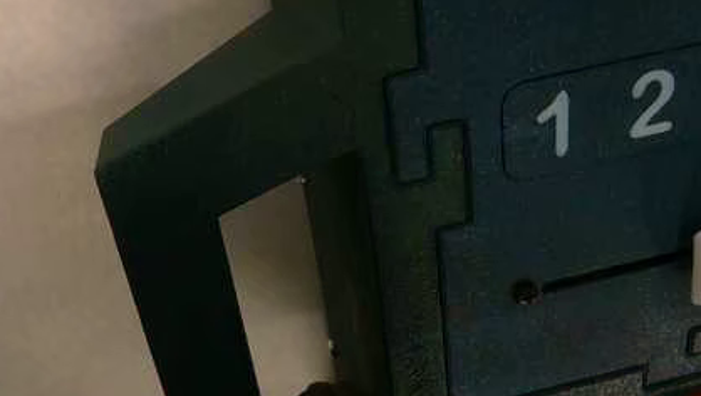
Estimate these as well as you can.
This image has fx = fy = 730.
d(the dark handle at [165, 254], the spot at pixel [554, 158]) ... 6.1 centimeters
camera range to the dark handle at [165, 254] ... 10.6 centimeters
the spot at pixel [64, 84] distance from lens ... 17.8 centimeters
camera-to-spot at pixel [205, 155] distance ... 10.3 centimeters
